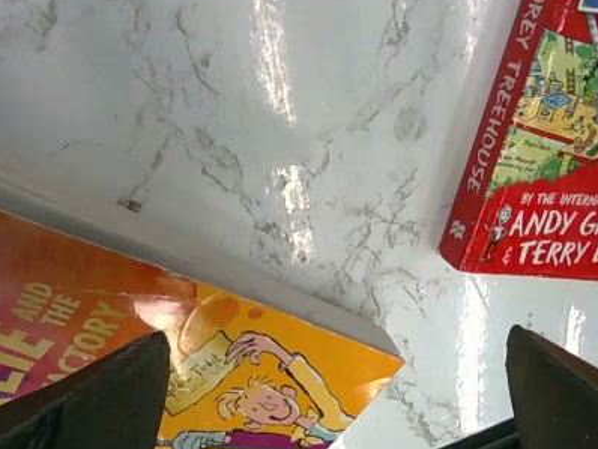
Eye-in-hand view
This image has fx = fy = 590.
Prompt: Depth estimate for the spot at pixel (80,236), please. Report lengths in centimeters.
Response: I'd estimate 15.1cm.

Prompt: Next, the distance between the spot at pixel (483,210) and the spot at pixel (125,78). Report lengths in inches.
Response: Looks like 4.9in.

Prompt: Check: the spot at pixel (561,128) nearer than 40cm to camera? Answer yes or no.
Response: yes

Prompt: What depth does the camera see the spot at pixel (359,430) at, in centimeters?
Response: Somewhere near 25.6cm.

